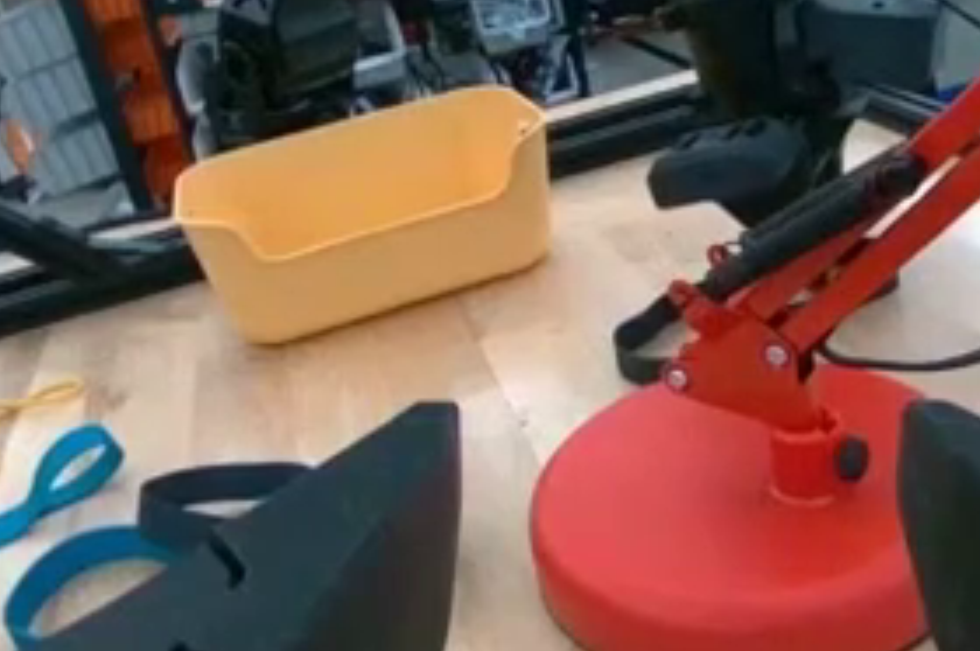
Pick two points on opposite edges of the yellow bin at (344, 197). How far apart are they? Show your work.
True size ≈ 17.9 cm
Edge pixels: (204, 262), (544, 165)
Size in pixels = √((544 - 204)² + (262 - 165)²) = 354 px
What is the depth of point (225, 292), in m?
0.575
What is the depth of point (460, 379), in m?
0.525
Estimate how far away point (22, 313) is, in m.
0.706
